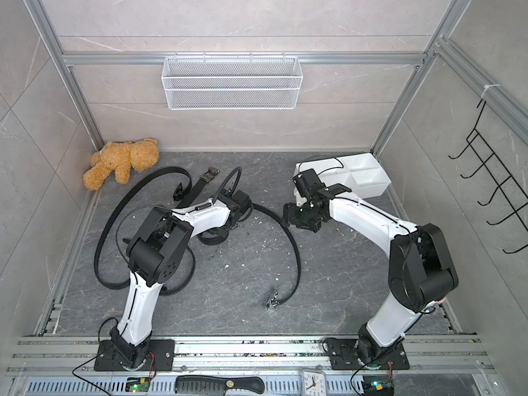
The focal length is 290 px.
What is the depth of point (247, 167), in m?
1.174
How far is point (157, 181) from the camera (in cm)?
113.5
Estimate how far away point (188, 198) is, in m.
1.076
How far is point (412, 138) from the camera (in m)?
1.049
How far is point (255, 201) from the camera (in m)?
1.072
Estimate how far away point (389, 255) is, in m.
0.498
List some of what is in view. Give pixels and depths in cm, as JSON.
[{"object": "brown teddy bear", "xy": [139, 155], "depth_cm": 108.1}]
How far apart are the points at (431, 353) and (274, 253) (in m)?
0.485
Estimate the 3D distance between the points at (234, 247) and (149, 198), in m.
0.377
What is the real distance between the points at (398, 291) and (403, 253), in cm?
9.0
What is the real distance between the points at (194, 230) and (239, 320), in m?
0.410
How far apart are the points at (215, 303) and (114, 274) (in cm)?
33.1
